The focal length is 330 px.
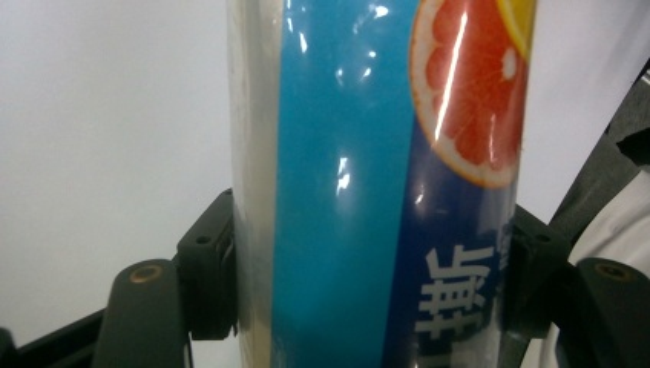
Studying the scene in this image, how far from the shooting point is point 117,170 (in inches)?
8.69

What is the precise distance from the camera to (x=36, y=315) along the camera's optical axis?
20.7 cm

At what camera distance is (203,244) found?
71mm

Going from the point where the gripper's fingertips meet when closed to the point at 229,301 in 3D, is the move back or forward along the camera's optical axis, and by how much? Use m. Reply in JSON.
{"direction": "back", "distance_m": 0.037}

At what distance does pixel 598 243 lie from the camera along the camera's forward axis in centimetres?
34.0

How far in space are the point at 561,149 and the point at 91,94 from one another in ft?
1.17

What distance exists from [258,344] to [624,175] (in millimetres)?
435

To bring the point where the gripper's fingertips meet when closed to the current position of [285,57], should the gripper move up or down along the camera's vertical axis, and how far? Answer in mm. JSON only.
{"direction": "up", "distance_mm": 28}

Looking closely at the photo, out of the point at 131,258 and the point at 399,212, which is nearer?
the point at 399,212

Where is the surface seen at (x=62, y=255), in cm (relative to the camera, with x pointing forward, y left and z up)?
(21.2, 16.9, -4.6)

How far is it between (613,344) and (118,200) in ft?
0.81

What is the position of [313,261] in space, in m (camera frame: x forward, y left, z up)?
(0.060, 0.002, -0.014)

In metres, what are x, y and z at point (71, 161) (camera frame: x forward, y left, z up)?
(0.217, 0.167, 0.015)

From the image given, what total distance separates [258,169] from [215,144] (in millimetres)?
183

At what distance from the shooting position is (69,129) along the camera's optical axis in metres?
0.22

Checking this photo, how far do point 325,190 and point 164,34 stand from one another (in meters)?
0.23

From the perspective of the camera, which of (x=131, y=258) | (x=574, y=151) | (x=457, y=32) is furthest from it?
(x=574, y=151)

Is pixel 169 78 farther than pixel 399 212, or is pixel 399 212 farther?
pixel 169 78

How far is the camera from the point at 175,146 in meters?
0.23

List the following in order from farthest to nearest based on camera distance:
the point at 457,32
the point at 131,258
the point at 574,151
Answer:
1. the point at 574,151
2. the point at 131,258
3. the point at 457,32

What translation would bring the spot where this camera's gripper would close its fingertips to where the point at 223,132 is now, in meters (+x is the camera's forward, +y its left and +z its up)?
(0.120, 0.081, 0.044)

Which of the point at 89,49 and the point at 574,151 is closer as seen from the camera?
the point at 89,49

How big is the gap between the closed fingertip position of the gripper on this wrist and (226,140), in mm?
148

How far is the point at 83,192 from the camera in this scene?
217mm

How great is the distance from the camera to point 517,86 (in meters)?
0.06

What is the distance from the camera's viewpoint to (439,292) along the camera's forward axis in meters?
0.06
